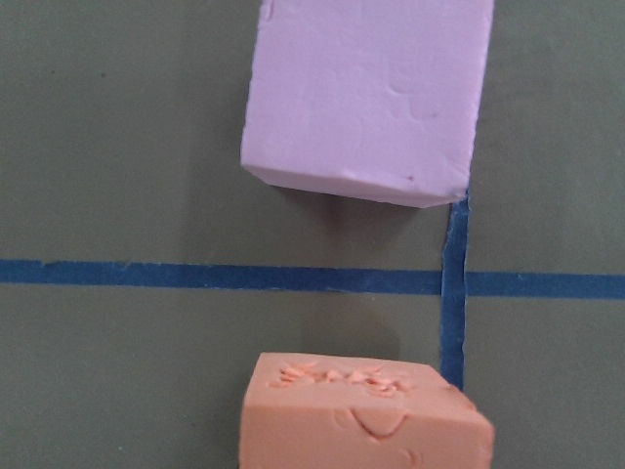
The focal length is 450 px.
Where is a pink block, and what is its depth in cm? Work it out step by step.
Position in the image: (366, 94)
Edges: (251, 75), (479, 107)
Size in the image = √((479 − 251)² + (107 − 75)²) = 230 px
Real size ≈ 6.3 cm
Distance from the camera = focal length × real size / size in the image = 450 × 6.3 / 230 = 12.3 cm
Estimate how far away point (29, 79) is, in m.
0.183
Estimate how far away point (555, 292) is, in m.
0.180
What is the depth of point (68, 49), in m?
0.183
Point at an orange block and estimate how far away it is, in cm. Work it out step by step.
Position in the image: (360, 416)
Edges: (241, 410), (478, 410)
Size in the image = 478 − 241 = 237 px
Real size ≈ 6.4 cm
Distance from the camera = focal length × real size / size in the image = 450 × 6.4 / 237 = 12.2 cm
